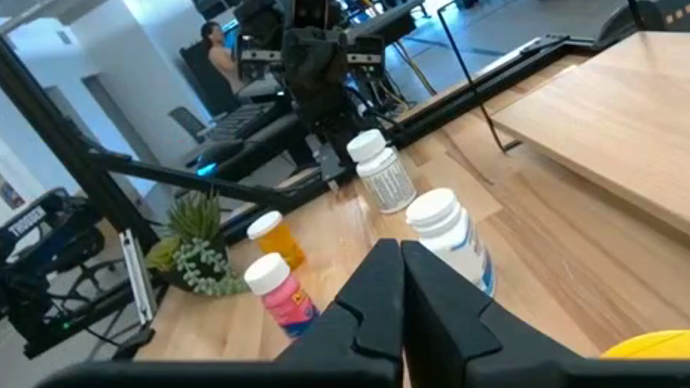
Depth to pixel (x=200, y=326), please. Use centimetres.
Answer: 58.8 centimetres
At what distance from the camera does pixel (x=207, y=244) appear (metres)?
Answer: 0.666 metres
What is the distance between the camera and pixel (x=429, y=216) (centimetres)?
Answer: 32.9 centimetres
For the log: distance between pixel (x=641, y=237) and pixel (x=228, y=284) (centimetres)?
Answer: 46.8 centimetres
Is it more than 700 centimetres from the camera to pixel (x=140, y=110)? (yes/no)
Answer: No
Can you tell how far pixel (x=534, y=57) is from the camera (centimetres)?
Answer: 75.7 centimetres
